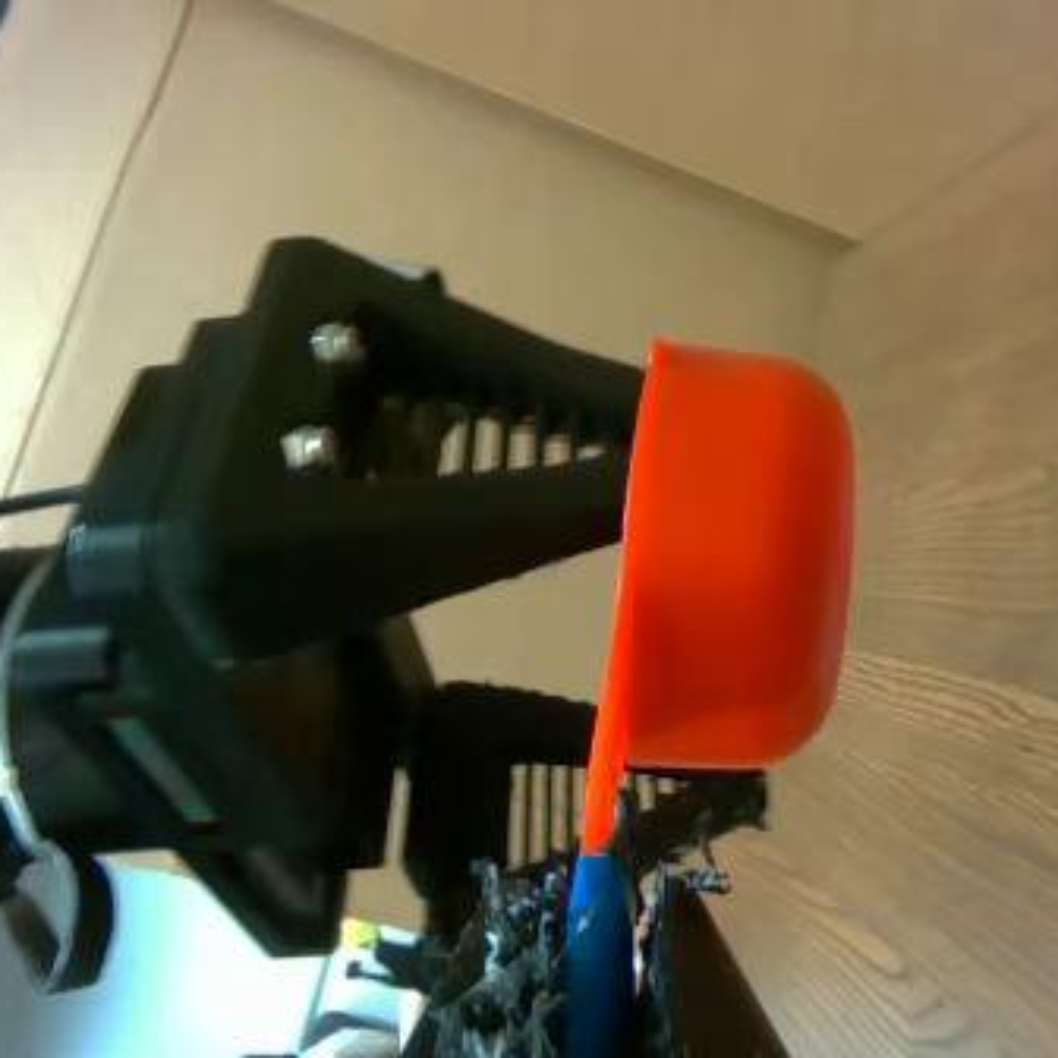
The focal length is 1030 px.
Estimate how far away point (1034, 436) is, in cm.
57.2
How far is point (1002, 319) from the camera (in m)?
0.65
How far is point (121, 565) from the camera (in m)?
0.12
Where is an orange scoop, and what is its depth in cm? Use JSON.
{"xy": [738, 524], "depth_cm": 11.2}
